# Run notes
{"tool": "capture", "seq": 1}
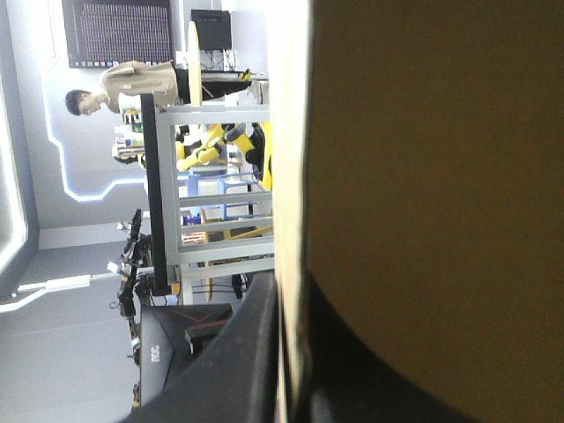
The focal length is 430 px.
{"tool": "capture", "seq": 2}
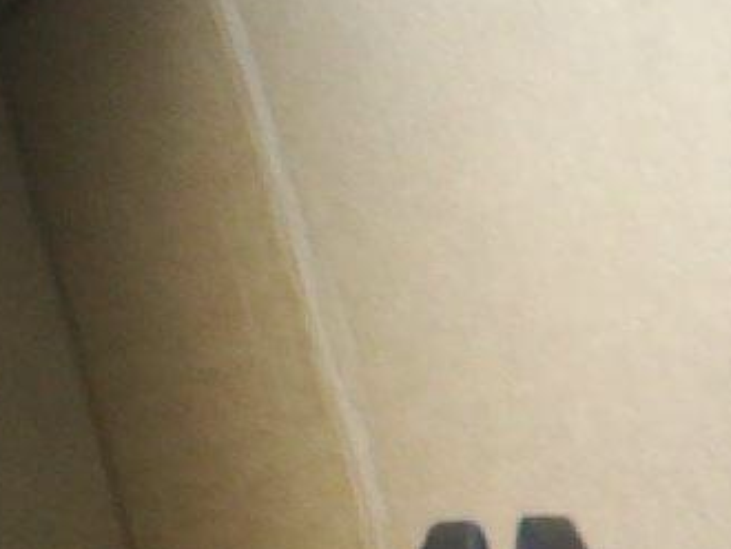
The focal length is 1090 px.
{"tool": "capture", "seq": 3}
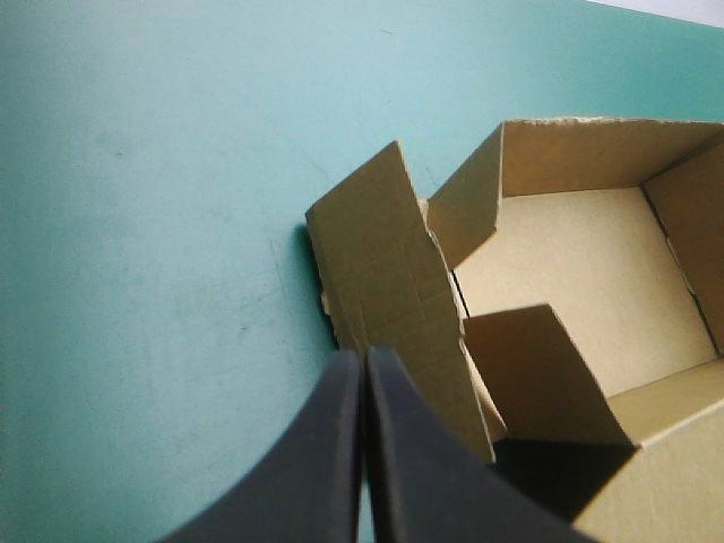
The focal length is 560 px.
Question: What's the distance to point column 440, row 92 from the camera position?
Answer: 0.53 m

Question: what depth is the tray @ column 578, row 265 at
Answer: 0.50 m

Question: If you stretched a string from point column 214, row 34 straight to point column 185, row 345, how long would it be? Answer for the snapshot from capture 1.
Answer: 3.06 m

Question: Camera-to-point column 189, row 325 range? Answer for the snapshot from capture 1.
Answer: 1.41 m

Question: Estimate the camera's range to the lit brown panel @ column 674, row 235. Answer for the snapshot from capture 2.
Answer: 0.27 m

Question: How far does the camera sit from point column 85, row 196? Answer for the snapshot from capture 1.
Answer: 4.82 m

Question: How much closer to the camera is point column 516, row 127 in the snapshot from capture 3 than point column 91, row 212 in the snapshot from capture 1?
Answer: 4.54 m

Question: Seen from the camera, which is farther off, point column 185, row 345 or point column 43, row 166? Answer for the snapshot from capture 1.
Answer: point column 43, row 166

